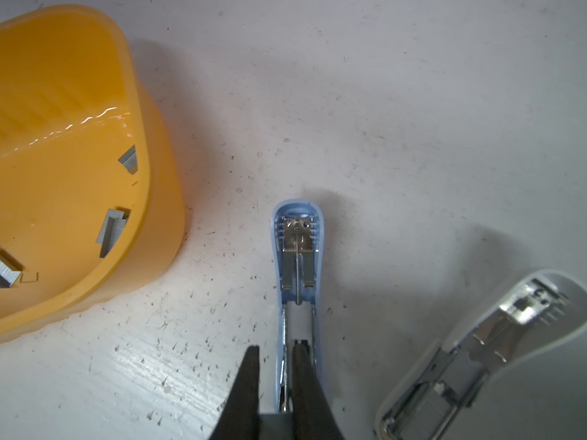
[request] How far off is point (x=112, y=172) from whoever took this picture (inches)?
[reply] ~6.8 inches
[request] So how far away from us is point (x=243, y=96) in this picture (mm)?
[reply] ~190 millimetres
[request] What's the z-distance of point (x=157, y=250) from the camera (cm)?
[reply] ~12.4 centimetres
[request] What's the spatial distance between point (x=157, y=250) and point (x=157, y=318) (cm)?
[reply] ~5.3 centimetres
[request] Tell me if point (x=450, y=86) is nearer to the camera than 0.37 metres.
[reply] Yes
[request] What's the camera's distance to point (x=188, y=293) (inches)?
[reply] ~6.1 inches
